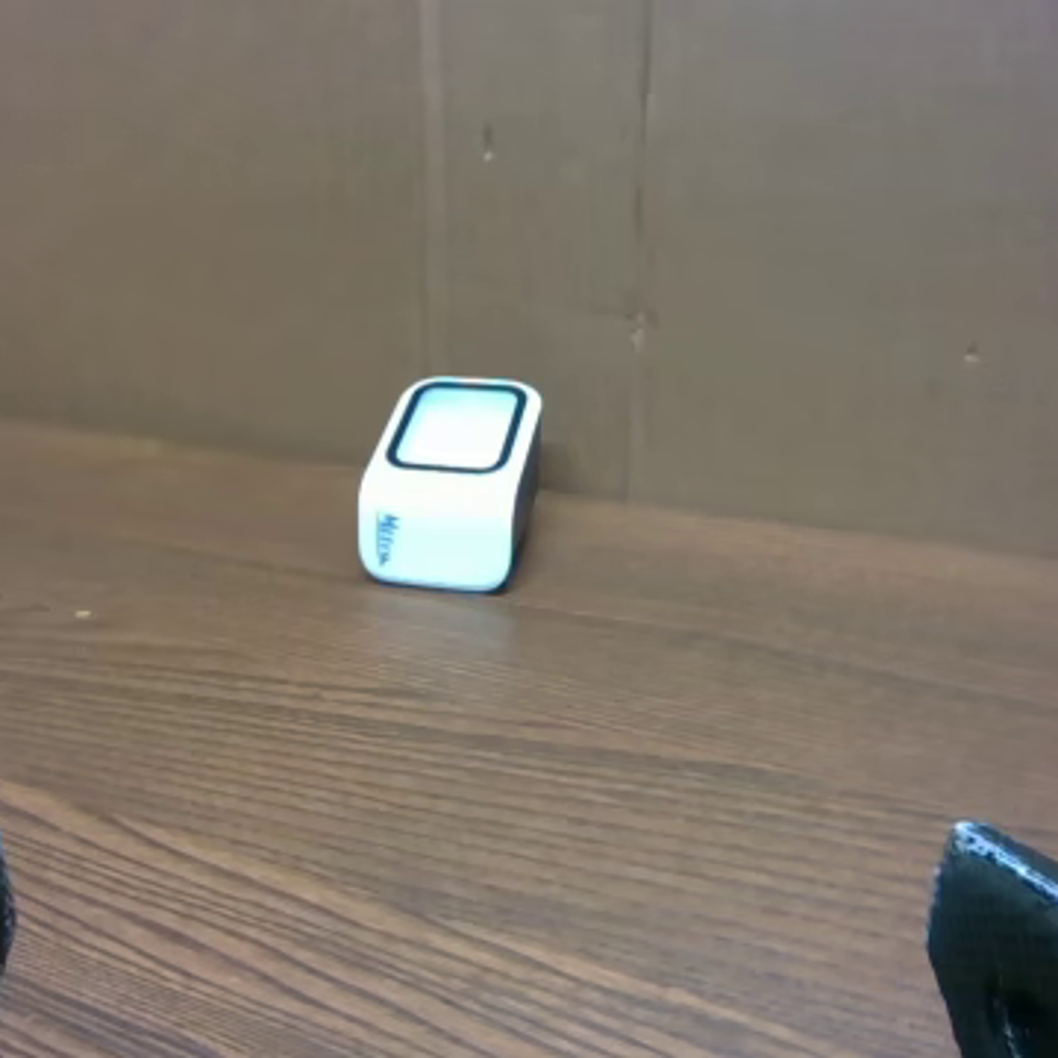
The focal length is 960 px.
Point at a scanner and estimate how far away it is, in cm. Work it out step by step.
Pixel: (454, 486)
Edges: (366, 473), (533, 491)
Size in pixels = √((533 − 366)² + (491 − 473)²) = 168 px
Real size ≈ 9.4 cm
Distance from the camera = focal length × real size ÷ size in pixels = 960 × 9.4 ÷ 168 = 53.7 cm
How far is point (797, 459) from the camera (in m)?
0.60
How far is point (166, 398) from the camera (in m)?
0.79
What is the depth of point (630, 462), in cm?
64.2
